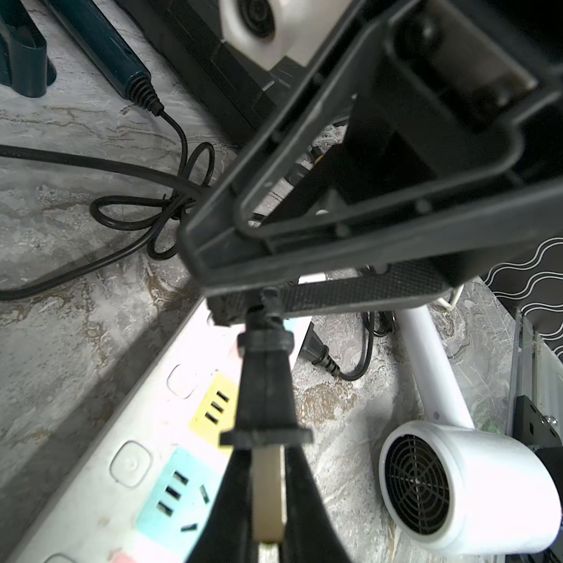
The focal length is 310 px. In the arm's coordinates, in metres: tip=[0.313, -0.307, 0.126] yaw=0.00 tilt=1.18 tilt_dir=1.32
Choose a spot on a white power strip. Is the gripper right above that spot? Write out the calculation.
White power strip: pixel (128, 509)
Where the gripper would land: (182, 472)
Error right in the picture ≈ -0.022 m
Error up in the picture ≈ -0.014 m
Picture right, in the arm's axes = (cos(yaw), sin(yaw)) = (cos(0.00), sin(0.00)) = (1.000, 0.000)
Picture up, in the arm's axes = (-sin(yaw), cos(yaw)) = (0.000, 1.000)
Move = error right * picture right + error up * picture up = -0.022 * (1.000, 0.000) + (-0.014) * (0.000, 1.000) = (-0.022, -0.014) m
Goal = tip + move = (0.313, -0.307) + (-0.022, -0.014) = (0.291, -0.321) m
Distance to move = sqrt((-0.022)^2 + (-0.014)^2) = 0.026 m
Lined up (within 0.02 m)? 0.026 >= 0.02, so no
